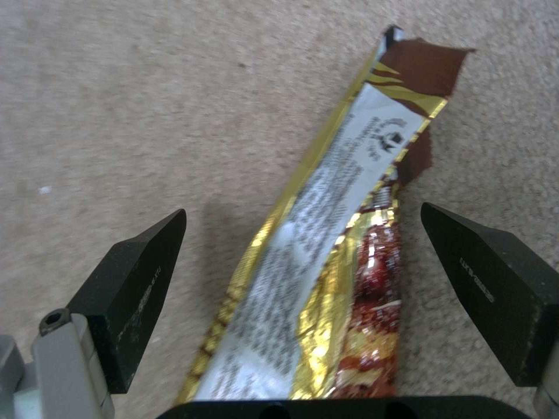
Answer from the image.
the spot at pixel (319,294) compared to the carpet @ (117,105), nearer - The spot at pixel (319,294).
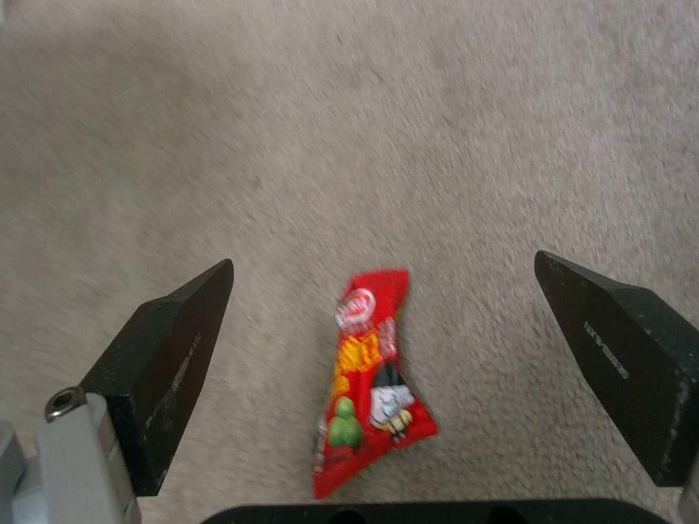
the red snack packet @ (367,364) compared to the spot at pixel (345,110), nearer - The red snack packet @ (367,364).
